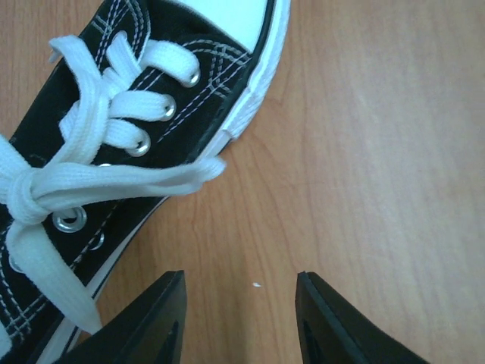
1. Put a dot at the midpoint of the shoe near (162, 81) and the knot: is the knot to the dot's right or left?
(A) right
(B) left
B
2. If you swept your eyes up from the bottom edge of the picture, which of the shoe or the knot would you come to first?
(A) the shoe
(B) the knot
B
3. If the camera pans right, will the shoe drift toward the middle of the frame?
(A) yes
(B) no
B
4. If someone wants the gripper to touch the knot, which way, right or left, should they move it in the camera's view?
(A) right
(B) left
B
